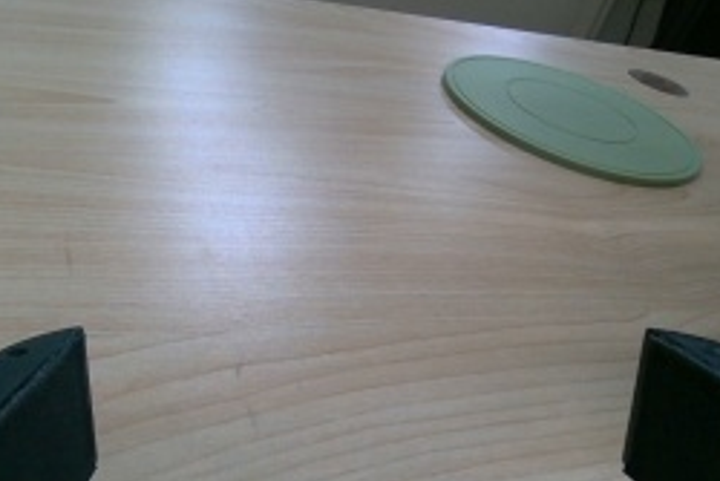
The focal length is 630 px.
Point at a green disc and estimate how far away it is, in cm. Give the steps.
Pixel: (545, 108)
Edge pixels: (450, 68), (696, 173)
Size in pixels = √((696 - 450)² + (173 - 68)²) = 267 px
Actual size ≈ 15.4 cm
Depth = focal length × actual size / size in pixels = 630 × 15.4 / 267 = 36.3 cm
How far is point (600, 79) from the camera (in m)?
0.463
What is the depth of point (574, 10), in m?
1.725
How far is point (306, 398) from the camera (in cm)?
17.0
